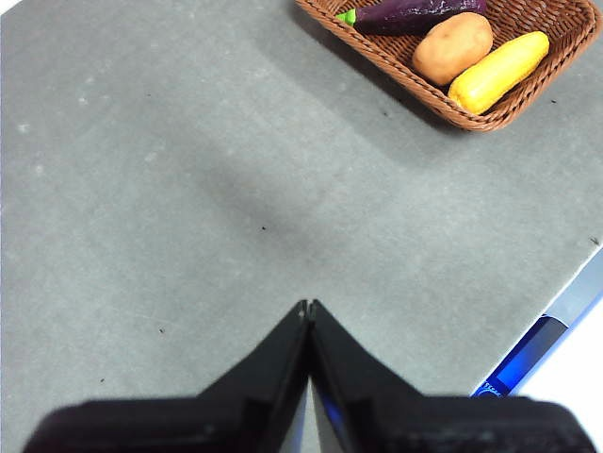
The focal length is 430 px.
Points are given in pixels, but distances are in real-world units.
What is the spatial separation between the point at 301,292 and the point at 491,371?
191 mm

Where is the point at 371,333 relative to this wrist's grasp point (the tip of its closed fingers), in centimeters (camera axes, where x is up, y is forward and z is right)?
(-7.6, 28.3, 6.1)

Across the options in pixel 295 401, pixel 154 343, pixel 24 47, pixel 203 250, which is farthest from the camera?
pixel 24 47

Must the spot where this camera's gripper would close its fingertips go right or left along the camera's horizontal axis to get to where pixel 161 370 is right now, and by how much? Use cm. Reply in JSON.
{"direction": "left", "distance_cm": 14.6}

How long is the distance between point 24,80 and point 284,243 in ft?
1.440

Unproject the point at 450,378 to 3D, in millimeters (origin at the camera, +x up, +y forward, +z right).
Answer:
(-139, 394, 130)

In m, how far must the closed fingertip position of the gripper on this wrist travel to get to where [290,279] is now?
0.313

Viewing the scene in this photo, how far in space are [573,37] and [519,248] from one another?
0.751 feet

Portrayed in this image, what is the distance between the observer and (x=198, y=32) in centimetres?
57.6

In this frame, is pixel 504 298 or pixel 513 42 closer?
pixel 504 298

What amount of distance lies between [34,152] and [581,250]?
634mm

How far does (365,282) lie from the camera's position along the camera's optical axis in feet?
1.422

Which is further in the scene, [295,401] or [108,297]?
[108,297]

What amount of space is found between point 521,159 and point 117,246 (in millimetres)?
452

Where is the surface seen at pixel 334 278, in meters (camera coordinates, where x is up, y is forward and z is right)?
(-0.053, 0.439, 0.026)

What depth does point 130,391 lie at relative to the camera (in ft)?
1.391

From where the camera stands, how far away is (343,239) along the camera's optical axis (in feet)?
1.483

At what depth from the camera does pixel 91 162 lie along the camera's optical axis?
524mm

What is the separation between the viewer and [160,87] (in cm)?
55.2

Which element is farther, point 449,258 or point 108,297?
point 108,297

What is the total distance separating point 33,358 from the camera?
447 millimetres

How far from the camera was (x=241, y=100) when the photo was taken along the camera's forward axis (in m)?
0.529

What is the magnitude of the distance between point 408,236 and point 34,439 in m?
0.416

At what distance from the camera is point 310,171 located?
0.485 metres

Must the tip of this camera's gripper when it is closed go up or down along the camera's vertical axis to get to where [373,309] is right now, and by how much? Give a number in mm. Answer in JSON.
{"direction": "down", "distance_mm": 54}

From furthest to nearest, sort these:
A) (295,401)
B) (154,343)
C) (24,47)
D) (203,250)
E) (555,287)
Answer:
(24,47), (203,250), (154,343), (555,287), (295,401)

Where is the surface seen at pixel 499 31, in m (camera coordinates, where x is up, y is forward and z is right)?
(0.238, 0.524, 0.233)
